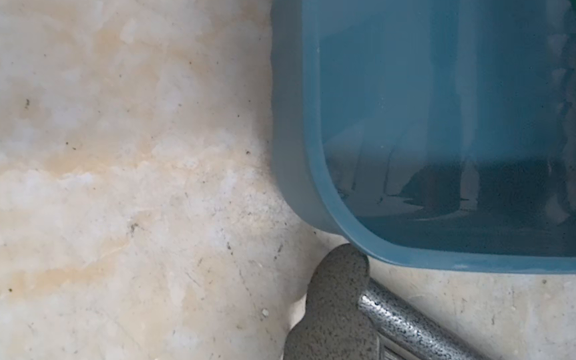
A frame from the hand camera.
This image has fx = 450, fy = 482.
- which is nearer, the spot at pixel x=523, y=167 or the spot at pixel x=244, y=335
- The spot at pixel x=244, y=335.
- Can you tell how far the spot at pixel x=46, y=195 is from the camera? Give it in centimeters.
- 19.2 centimetres.
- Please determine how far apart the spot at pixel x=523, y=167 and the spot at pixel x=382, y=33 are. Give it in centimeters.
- 12.4 centimetres.
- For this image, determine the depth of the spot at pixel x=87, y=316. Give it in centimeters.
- 19.8 centimetres.
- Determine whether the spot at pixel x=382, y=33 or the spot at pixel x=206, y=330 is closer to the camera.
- The spot at pixel x=206, y=330.
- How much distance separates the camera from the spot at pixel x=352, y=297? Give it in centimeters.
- 22.1 centimetres.
